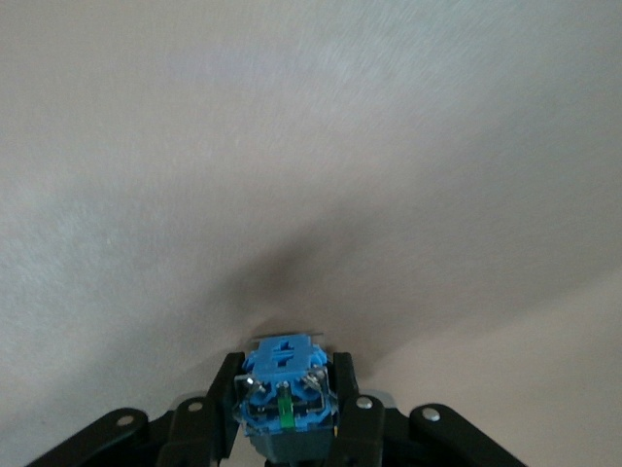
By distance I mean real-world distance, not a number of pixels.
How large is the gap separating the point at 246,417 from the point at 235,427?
0.041 ft

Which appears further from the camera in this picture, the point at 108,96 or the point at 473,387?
the point at 473,387

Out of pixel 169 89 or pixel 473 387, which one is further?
pixel 473 387

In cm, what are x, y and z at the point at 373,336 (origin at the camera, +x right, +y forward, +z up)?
(2.7, 16.6, -4.5)

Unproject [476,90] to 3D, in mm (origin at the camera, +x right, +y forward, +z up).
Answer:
(63, 144, 55)

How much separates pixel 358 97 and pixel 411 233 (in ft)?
0.192

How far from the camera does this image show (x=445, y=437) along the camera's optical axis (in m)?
0.098

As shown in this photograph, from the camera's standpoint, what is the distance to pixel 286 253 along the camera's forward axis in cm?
15.5

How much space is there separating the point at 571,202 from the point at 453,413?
106mm

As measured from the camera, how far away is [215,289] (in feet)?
0.515

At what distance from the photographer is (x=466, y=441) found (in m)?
0.096

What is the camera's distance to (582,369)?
0.577 ft

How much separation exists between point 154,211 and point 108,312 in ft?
0.160

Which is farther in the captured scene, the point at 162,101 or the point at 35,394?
the point at 35,394

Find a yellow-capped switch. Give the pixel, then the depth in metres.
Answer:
[284, 389], 0.126 metres

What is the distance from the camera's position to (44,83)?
0.135 m

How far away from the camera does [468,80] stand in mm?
143

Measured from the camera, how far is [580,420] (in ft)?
0.599
